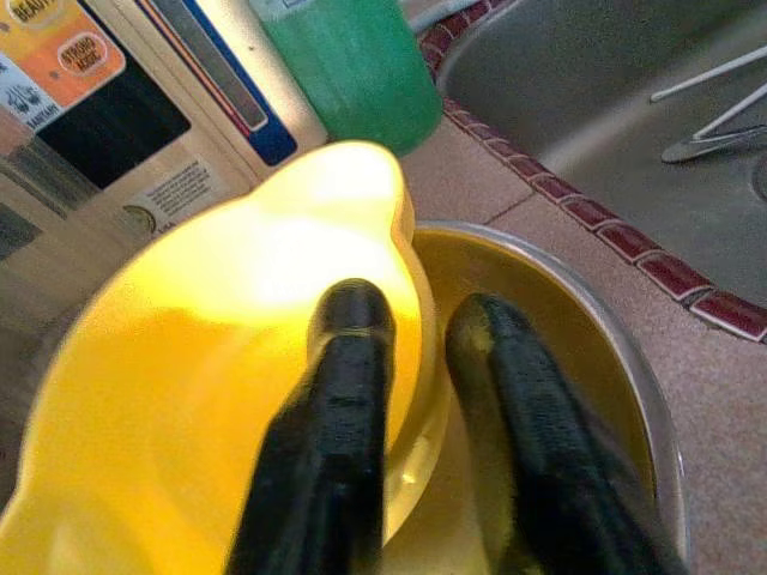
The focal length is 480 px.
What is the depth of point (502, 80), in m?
0.320
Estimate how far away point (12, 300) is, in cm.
19.5
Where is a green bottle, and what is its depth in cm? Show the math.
Location: (350, 53)
Endpoints: (303, 90), (409, 30)
Size in the image = √((409 - 303)² + (90 - 30)²) = 122 px
Physical size ≈ 5.6 cm
Distance from the camera = focal length · physical size / size in the image = 480 · 5.6 / 122 = 22.0 cm
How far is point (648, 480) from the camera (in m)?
0.097
